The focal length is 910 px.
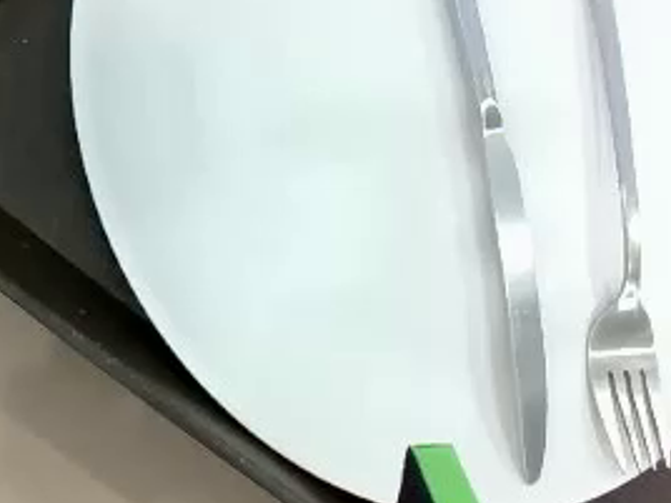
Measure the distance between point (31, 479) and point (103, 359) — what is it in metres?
0.047

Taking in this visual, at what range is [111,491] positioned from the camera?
23.7cm

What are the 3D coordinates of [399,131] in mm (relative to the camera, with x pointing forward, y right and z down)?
(261, 19, -34)

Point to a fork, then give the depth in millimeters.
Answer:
[624,339], 280 millimeters

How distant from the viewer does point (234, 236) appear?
23.4cm

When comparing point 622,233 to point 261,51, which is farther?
point 622,233

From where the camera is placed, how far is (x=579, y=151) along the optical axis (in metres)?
0.284

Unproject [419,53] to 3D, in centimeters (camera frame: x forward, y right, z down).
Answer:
(26.6, 2.6, -5.8)

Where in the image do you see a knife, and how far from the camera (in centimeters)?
[486,121], 26.9 centimeters

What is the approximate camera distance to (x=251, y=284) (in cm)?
23.4

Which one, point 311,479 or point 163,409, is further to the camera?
point 311,479

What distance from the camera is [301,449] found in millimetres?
229

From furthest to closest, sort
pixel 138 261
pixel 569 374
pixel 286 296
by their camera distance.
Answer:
pixel 569 374
pixel 286 296
pixel 138 261

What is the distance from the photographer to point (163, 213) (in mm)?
224

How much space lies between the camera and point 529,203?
10.90 inches

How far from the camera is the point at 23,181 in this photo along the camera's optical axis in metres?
0.233

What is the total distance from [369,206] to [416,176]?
18 mm

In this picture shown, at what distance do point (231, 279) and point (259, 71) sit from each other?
0.189ft

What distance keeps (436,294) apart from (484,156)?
44mm
